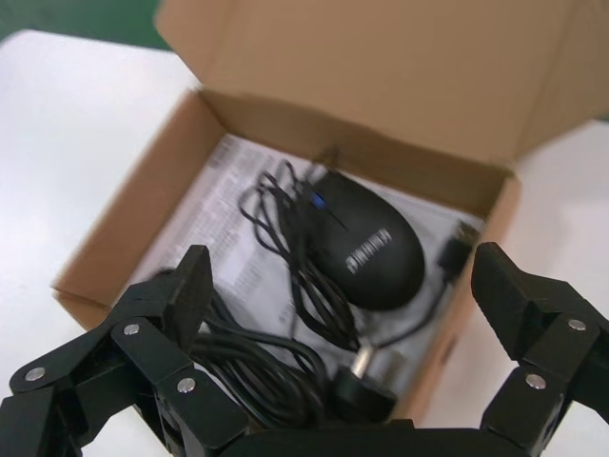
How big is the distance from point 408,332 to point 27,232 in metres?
0.384

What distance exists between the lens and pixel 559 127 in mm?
213

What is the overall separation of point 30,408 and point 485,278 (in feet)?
0.407

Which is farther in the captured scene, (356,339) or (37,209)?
(37,209)

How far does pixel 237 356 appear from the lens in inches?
10.09

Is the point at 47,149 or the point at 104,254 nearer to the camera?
the point at 104,254

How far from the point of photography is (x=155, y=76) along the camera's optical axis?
433 mm

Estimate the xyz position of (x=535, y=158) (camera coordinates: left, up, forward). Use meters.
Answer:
(-0.153, 0.046, 0.268)

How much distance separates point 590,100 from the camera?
205 millimetres

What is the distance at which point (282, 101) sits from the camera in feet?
0.948

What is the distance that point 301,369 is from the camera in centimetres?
25.4

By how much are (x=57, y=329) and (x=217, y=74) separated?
0.828 ft

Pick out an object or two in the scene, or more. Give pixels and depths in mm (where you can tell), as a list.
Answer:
- black mouse (366,243): 244 mm
- cable (246,372)

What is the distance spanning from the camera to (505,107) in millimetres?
229

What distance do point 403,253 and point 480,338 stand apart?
0.073 metres

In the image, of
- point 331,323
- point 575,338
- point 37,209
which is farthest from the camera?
point 37,209

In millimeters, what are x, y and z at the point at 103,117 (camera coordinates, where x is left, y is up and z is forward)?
(210, 116, 441)

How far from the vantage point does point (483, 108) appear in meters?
0.235
